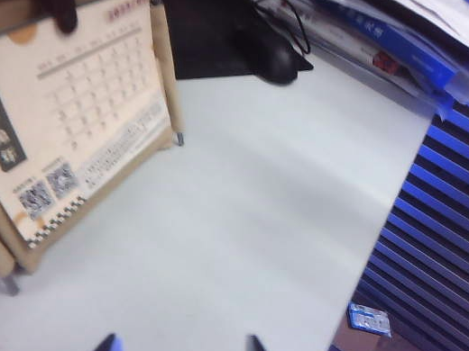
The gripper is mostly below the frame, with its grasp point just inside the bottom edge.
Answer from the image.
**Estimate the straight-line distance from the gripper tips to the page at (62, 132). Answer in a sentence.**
The straight-line distance between the gripper tips and the page at (62, 132) is 193 mm.

